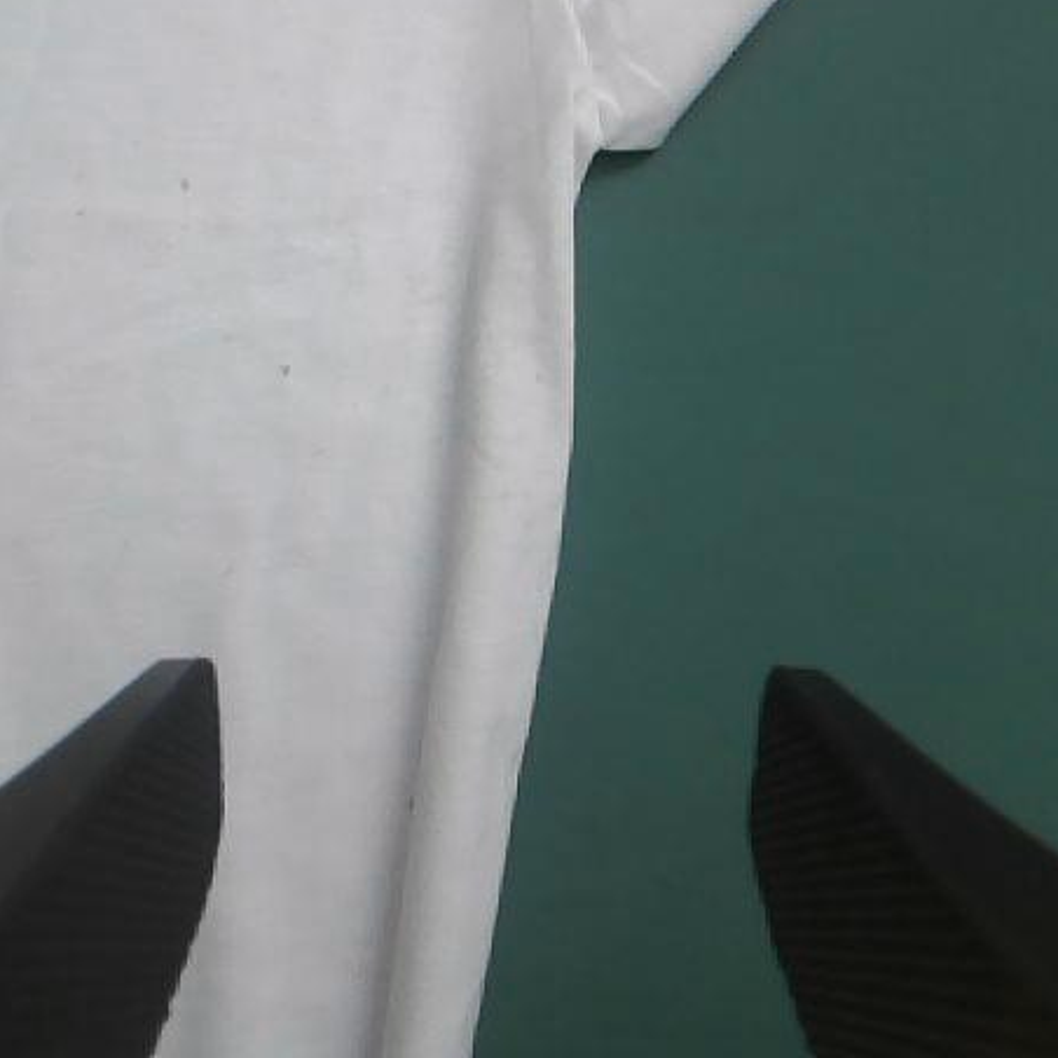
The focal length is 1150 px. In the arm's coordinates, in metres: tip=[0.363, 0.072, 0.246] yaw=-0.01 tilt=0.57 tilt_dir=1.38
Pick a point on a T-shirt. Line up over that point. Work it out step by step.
T-shirt: pixel (129, 286)
Spot straight below the gripper: (400, 700)
Offset right in the image ≈ -0.070 m
Offset up in the image ≈ 0.097 m
Image right, in the arm's axes = (cos(yaw), sin(yaw)) = (cos(-0.01), sin(-0.01)) = (1.000, -0.010)
Image up, in the arm's axes = (-sin(yaw), cos(yaw)) = (0.010, 1.000)
Move = offset right * image right + offset up * image up = -0.070 * (1.000, -0.010) + 0.097 * (0.010, 1.000) = (-0.069, 0.098) m
New position = tip + move = (0.363, 0.072) + (-0.069, 0.098) = (0.294, 0.170) m
Length of the move = sqrt((-0.069)^2 + 0.098^2) = 0.120 m
Already lined up (within 0.02 m)? 0.120 >= 0.02, so no
